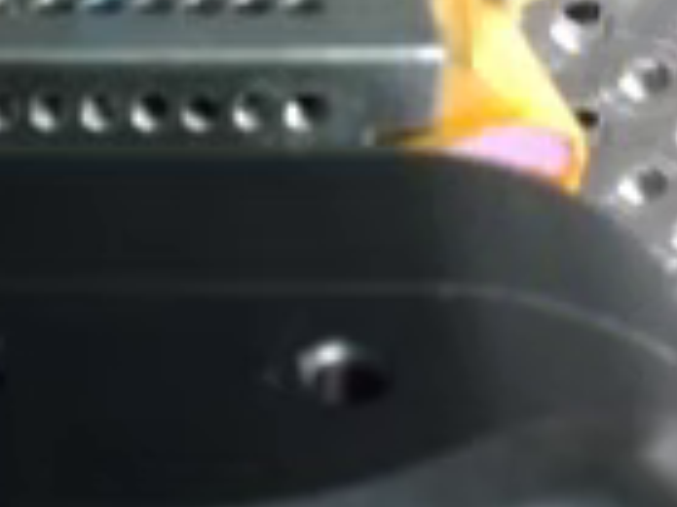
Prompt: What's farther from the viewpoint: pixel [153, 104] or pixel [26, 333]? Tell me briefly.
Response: Looks like pixel [153, 104].

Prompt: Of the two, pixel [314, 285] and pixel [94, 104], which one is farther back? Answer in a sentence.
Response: Pixel [94, 104] is further away.

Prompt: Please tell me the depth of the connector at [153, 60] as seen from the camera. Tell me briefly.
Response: Estimated at 0.116 meters.

